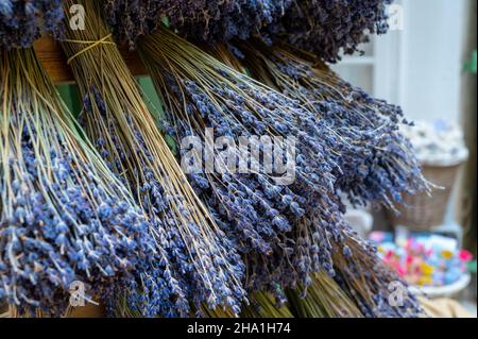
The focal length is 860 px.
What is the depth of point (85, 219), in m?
1.018
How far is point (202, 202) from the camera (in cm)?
116.0
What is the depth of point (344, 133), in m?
1.236
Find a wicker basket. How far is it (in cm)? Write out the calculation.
Location: (425, 203)
Edge pixels: (406, 225), (459, 164)
Span in the image = √((459 − 406)² + (225 − 164)²) = 81 px
Actual span ≈ 26.0 cm
Distance = focal length × actual span ÷ span in the image = 860 × 26.0 ÷ 81 = 276.0 cm
